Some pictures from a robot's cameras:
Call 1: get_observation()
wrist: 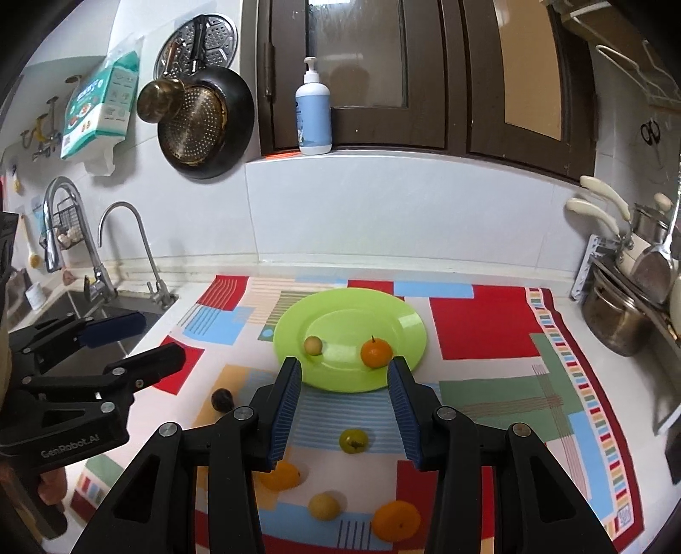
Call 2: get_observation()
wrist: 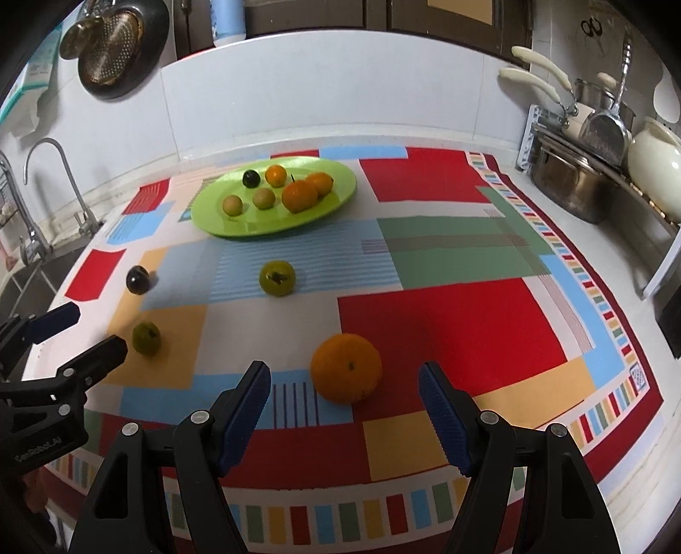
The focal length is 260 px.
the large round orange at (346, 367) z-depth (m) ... 0.133
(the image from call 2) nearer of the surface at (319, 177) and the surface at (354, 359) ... surface at (354, 359)
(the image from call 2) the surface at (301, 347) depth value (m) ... 0.179
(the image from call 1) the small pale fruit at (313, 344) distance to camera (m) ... 0.342
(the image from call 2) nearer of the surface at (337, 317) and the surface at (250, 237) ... surface at (337, 317)
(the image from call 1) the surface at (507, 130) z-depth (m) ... 0.364
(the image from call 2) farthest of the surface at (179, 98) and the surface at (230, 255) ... surface at (179, 98)
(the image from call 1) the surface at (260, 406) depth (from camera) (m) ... 0.081
